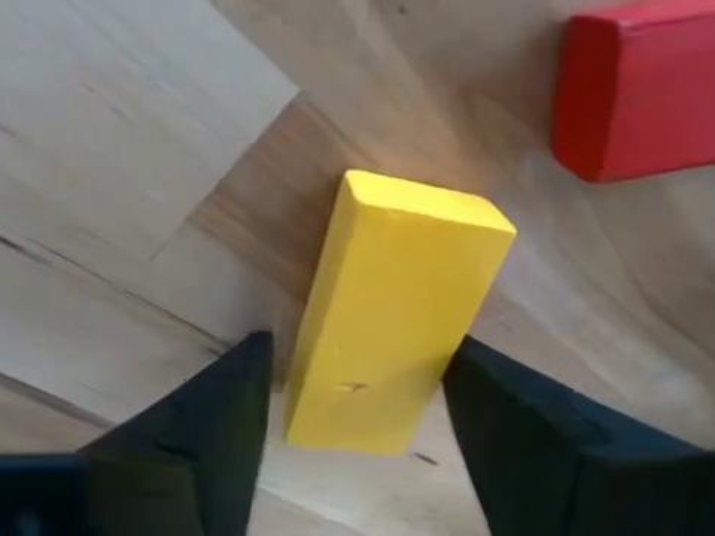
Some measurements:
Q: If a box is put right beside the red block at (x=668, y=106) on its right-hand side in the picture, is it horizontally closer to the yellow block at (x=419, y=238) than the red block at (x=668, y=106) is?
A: no
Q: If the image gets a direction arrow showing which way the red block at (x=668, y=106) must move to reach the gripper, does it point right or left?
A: left
